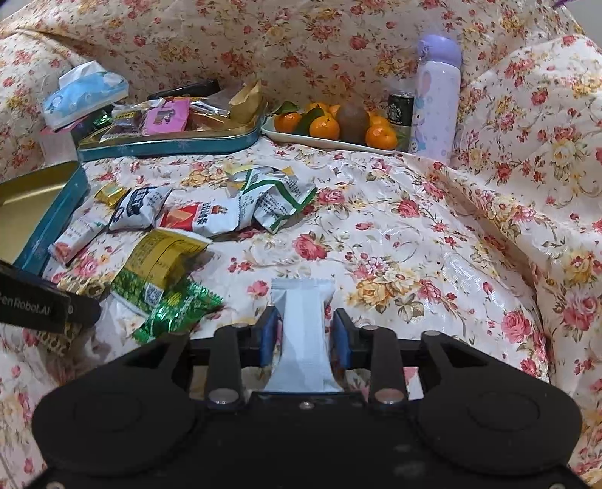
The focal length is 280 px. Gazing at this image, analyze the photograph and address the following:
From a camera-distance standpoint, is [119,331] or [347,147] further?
[347,147]

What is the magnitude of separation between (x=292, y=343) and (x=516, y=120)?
32.4cm

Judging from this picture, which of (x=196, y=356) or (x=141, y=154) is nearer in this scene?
(x=196, y=356)

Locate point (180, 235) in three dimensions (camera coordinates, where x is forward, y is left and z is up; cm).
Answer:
(18.7, 8.5, 0.6)

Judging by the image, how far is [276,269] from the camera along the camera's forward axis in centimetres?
19.6

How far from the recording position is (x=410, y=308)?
17.5 centimetres

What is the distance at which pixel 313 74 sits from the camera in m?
0.40

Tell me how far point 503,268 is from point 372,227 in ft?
0.42

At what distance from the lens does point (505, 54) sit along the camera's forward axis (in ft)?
0.90

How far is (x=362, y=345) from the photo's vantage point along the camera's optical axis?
0.302 ft

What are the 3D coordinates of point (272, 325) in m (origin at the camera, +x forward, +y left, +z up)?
(0.115, 0.012, -0.034)

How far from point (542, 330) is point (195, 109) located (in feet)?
1.55

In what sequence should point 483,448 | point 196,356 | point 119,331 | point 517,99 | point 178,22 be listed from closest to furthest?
point 483,448 → point 196,356 → point 119,331 → point 517,99 → point 178,22

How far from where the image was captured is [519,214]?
6.95 inches

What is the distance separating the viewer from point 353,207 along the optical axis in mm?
261

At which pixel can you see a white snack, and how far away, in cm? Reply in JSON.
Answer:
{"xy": [303, 341], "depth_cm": 11.5}

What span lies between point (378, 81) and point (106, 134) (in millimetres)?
420

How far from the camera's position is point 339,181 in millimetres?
290
